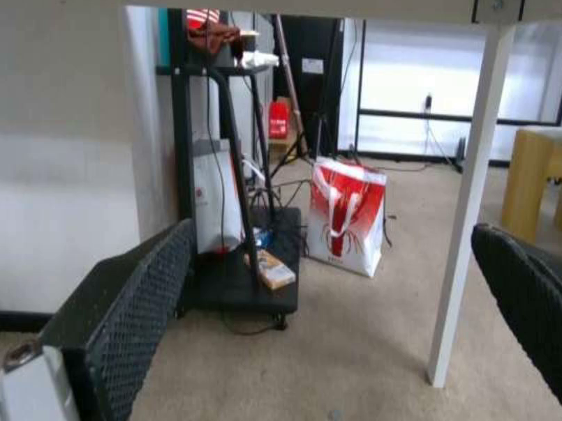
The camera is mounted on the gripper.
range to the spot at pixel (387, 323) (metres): 1.093
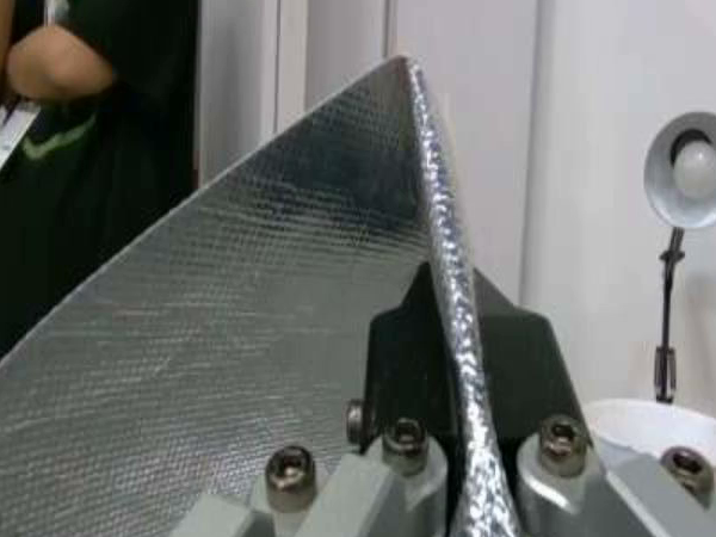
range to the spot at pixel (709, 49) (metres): 1.002
